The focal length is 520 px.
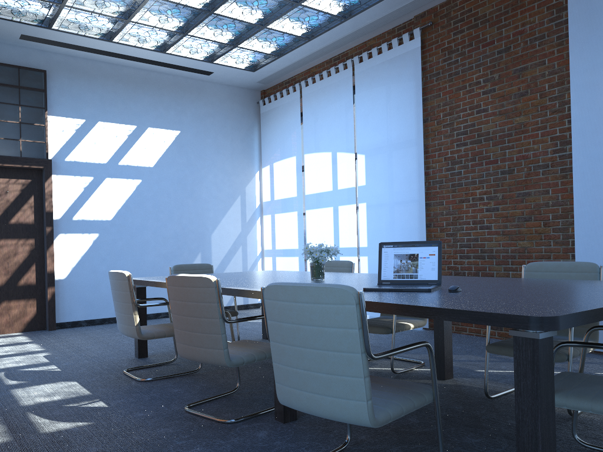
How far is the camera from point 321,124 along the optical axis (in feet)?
26.6

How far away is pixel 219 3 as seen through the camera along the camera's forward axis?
623cm

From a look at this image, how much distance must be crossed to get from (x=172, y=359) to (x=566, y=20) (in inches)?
201

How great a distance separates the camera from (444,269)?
20.9 feet

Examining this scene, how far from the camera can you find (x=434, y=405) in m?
2.39

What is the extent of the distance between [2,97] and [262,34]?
3.65 metres

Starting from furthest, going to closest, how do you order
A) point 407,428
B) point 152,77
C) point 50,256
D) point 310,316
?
1. point 152,77
2. point 50,256
3. point 407,428
4. point 310,316

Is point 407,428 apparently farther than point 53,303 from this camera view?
No

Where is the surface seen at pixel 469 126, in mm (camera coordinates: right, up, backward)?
(1941, 1391, -6045)

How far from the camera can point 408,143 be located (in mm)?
6690

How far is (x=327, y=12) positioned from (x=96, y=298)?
5199 mm

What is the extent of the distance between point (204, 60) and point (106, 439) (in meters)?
6.45

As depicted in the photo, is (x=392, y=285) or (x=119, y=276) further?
(x=119, y=276)

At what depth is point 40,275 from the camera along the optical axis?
7.45 metres

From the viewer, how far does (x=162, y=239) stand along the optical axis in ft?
27.8

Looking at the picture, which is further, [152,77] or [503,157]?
[152,77]

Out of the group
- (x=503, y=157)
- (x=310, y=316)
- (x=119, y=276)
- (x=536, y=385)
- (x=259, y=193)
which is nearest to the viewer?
(x=536, y=385)

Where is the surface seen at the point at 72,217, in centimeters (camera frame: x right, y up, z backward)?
(-337, 43, -766)

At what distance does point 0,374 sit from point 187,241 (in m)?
4.26

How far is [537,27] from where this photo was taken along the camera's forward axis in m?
5.36

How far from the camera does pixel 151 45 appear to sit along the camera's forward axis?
7.43 meters

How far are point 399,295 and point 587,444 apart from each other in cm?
122

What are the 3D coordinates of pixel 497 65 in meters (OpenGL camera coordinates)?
(2.16, 1.99, -5.73)
